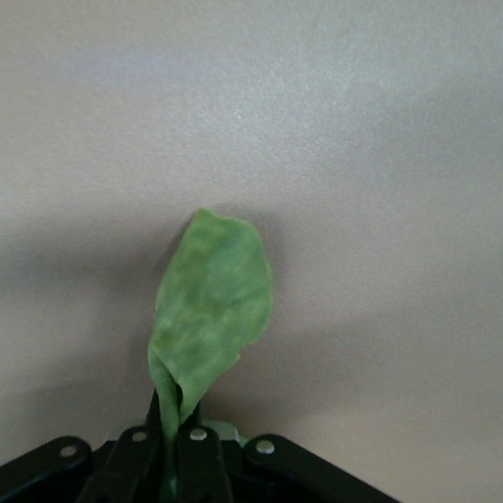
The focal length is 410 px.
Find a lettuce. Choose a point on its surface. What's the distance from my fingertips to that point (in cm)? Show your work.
Where the fingertips would meet: pixel (179, 400), depth ~ 16.4 cm
Lettuce: pixel (213, 304), depth ~ 14.2 cm
Ahead = object depth - fingertip depth = 14.2 - 16.4 = -2.2 cm
Right of the fingertips ~ 1.3 cm
Down from the fingertips ~ -4.2 cm
Distance = sqrt(ahead**2 + right**2 + down**2) = sqrt((-2.2)**2 + 1.3**2 + (-4.2)**2) = 4.9 cm
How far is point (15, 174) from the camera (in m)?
0.15
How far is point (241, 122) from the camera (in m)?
0.15
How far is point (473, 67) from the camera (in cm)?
14.5
